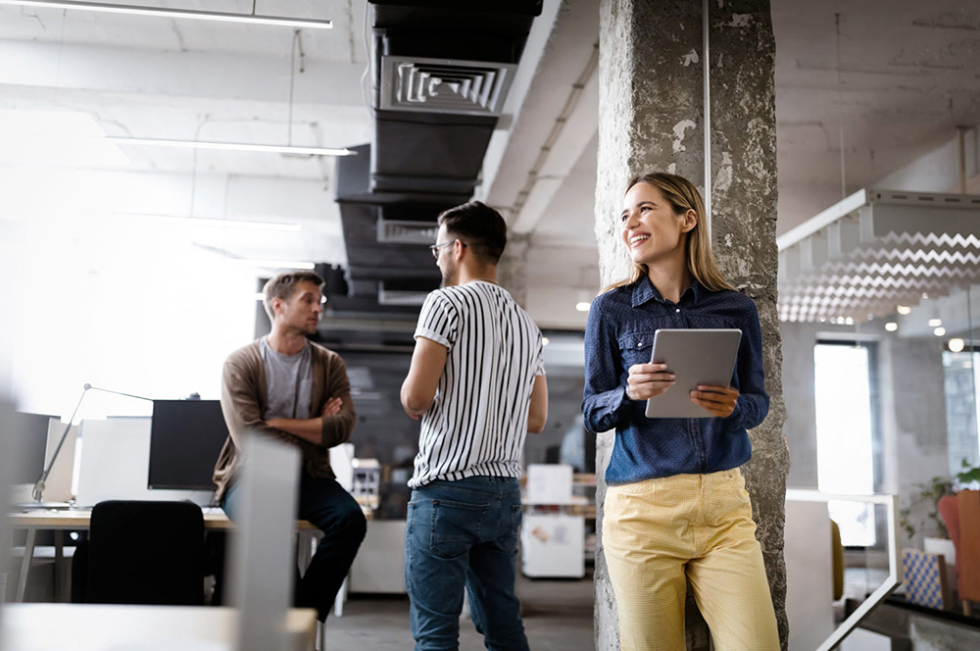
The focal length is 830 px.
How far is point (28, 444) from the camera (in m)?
4.16
